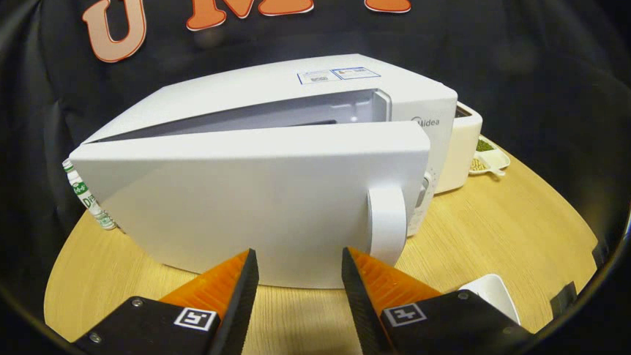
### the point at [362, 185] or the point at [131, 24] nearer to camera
point at [362, 185]

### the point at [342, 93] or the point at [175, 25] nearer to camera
point at [342, 93]

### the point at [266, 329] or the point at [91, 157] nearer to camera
point at [91, 157]

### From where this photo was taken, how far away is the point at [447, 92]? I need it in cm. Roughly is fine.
18

